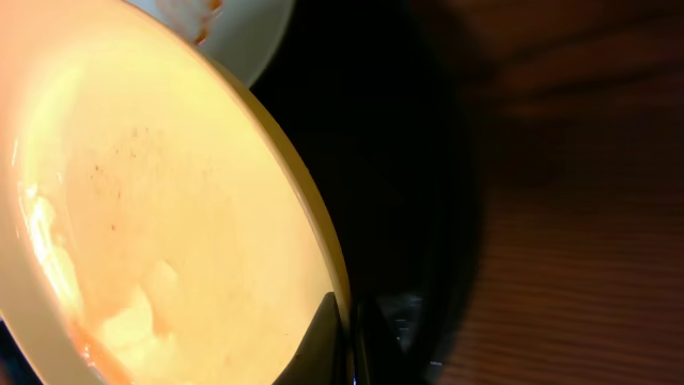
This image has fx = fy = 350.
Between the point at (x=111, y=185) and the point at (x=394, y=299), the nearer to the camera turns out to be the point at (x=111, y=185).
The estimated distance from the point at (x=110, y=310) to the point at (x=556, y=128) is 8.6 in.
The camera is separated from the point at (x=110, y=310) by 5.8 in.
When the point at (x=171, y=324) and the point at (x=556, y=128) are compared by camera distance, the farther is the point at (x=556, y=128).
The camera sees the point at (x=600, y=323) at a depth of 6.3 in.
